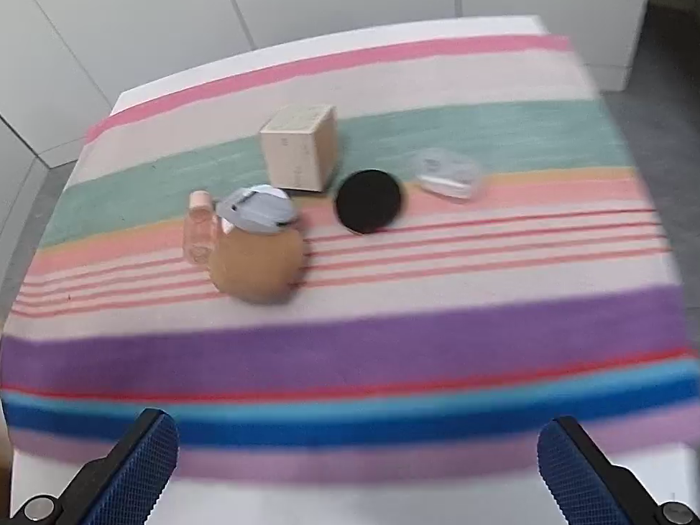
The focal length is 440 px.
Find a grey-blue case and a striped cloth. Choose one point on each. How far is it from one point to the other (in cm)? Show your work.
Grey-blue case: pixel (257, 212), depth ≈ 30.0 cm
Striped cloth: pixel (353, 332), depth ≈ 29.0 cm
Gap in the image plane ≈ 10.6 cm
Depth gap = 30.0 − 29.0 = 1.0 cm
Straight-line distance = √(gap in the image plane² + depth gap²) = √(10.6² + 1.0²) = 10.6 cm
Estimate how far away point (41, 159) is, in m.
1.187
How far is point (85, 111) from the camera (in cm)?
102.3
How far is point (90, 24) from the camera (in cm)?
76.6
